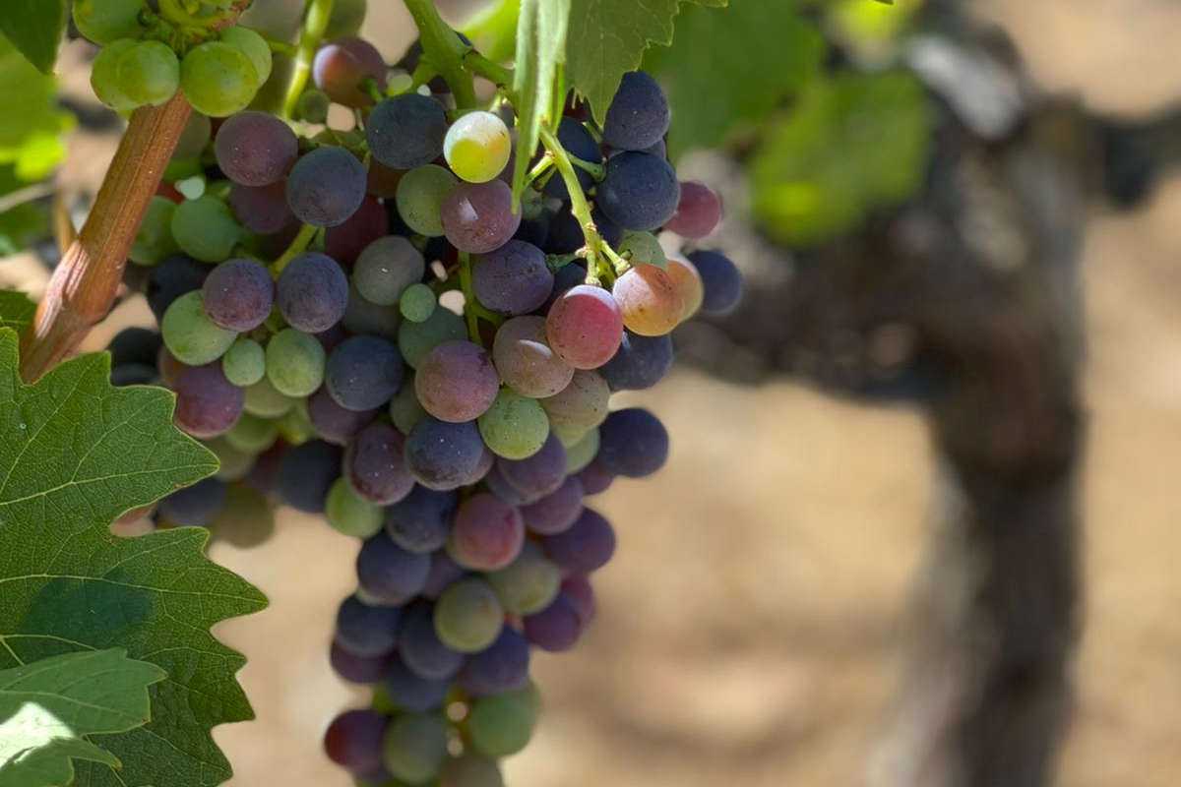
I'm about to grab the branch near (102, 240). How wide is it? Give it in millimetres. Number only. 8
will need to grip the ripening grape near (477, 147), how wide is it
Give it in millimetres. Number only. 11
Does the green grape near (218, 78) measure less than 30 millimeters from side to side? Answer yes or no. yes
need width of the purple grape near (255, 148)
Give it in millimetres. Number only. 12
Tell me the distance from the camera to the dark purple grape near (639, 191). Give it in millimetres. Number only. 330
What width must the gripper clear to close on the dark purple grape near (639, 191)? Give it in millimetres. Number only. 13
